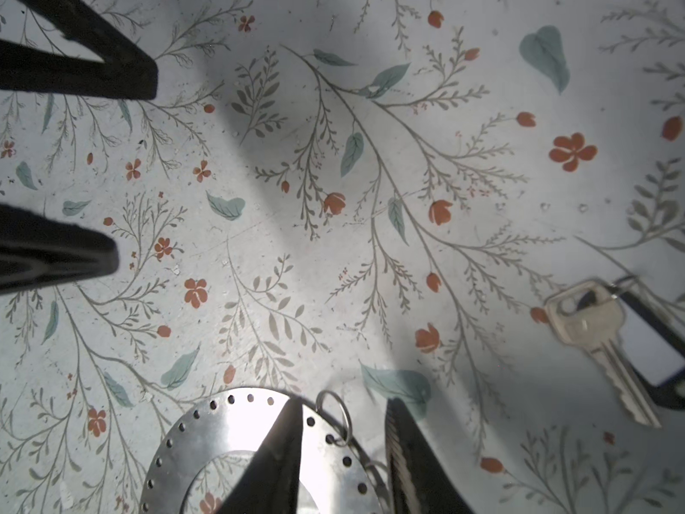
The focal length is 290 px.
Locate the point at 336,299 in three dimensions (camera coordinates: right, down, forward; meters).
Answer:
(-0.003, 0.020, 0.146)

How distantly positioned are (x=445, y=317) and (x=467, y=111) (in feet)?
0.307

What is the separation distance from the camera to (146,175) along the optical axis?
0.187 metres

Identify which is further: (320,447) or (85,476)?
(85,476)

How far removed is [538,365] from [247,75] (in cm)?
21.0

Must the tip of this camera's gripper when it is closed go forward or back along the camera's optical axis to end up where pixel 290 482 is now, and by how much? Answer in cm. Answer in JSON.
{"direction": "back", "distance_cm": 1.8}

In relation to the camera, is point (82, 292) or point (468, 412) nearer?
point (468, 412)

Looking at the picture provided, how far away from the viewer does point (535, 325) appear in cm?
12.2

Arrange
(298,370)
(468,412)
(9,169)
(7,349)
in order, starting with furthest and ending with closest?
(9,169) → (7,349) → (298,370) → (468,412)

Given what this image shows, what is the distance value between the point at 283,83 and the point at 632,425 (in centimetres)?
22.1

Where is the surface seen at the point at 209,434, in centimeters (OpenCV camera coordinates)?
(-7.0, 8.7, 15.4)

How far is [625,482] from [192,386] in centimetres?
19.6

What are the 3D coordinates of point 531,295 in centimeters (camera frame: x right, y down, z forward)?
(8.1, 1.6, 12.4)

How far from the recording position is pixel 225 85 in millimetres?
179

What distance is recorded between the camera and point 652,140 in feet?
0.388

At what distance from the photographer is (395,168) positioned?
0.145 meters

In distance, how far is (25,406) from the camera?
191 millimetres

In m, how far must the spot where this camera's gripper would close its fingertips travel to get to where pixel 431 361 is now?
0.054

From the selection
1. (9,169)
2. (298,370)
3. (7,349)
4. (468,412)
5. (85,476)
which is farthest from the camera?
(9,169)

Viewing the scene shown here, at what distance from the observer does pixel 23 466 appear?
18.5 cm

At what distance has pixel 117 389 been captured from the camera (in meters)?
0.174

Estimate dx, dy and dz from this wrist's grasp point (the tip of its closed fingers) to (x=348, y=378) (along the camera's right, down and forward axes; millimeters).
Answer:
(3, 6, 44)

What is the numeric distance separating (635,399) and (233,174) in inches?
8.27

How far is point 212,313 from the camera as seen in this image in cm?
16.3

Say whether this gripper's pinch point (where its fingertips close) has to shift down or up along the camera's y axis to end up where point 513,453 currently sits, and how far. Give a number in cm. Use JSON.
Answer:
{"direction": "down", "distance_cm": 2.7}

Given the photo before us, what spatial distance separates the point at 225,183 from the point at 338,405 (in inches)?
5.12

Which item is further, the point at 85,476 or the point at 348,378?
the point at 85,476
